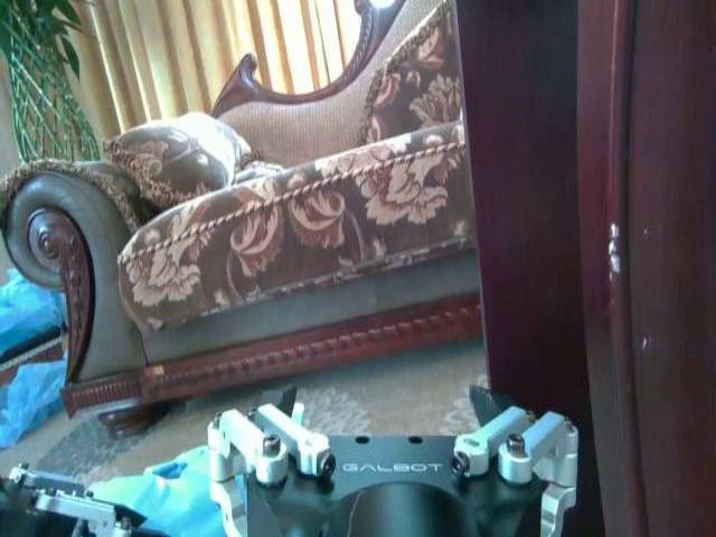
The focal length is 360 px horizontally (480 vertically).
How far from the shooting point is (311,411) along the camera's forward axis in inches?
38.81

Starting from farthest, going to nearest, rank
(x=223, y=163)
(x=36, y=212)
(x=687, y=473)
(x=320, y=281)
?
(x=223, y=163), (x=36, y=212), (x=320, y=281), (x=687, y=473)

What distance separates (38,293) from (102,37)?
1.53m

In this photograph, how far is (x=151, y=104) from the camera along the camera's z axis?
8.021ft

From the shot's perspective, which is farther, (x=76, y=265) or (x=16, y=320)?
(x=16, y=320)

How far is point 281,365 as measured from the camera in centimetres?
99.1

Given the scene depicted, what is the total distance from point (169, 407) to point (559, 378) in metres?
1.15

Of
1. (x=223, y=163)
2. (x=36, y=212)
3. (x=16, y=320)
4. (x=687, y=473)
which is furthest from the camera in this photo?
(x=16, y=320)

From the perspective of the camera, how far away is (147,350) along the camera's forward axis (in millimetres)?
1023

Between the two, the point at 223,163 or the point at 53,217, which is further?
the point at 223,163

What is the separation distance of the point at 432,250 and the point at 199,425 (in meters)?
0.77

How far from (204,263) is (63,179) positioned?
438 mm

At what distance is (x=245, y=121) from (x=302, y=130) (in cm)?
28.5

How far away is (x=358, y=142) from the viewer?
143.9 centimetres

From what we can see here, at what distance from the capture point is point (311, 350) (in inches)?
38.43

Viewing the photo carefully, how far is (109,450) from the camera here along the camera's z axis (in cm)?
105.8

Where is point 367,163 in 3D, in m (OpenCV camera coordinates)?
(0.013, -0.193, 0.841)

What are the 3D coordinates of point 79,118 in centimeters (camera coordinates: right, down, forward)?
(-135.9, -56.9, 173.9)

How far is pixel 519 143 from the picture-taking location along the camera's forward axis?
504mm

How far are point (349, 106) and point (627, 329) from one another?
160.4cm

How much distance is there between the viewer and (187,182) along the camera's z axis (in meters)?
1.03

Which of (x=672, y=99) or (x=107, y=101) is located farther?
(x=107, y=101)

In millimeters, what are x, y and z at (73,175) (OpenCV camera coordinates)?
(-759, -198, 949)
